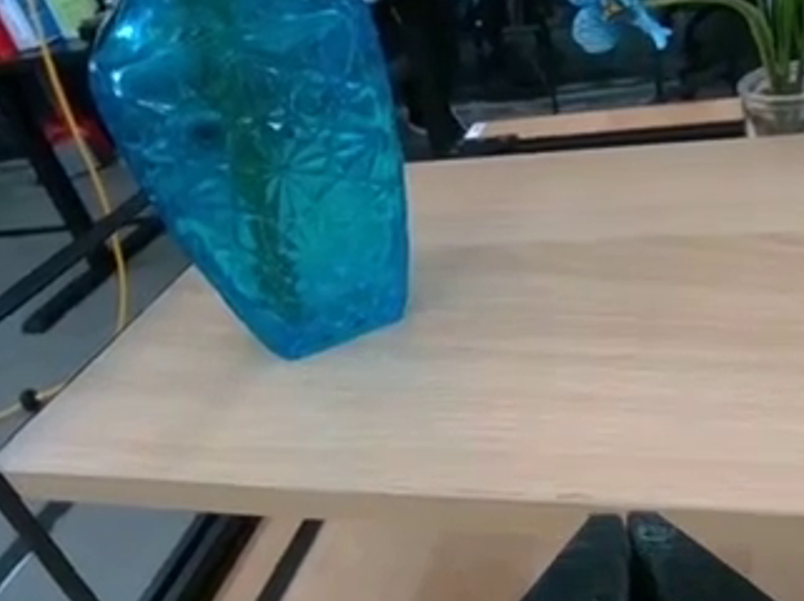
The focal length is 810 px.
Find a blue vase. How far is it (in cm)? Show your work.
Pixel: (241, 68)
Edges: (132, 170), (394, 124)
Size in the image = √((394 - 132)² + (170 - 124)²) = 266 px
Actual size ≈ 6.5 cm
Distance from the camera = focal length × actual size / size in the image = 810 × 6.5 / 266 = 19.8 cm
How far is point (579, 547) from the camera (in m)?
0.09
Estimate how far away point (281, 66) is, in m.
0.19
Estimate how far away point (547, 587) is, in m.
0.08
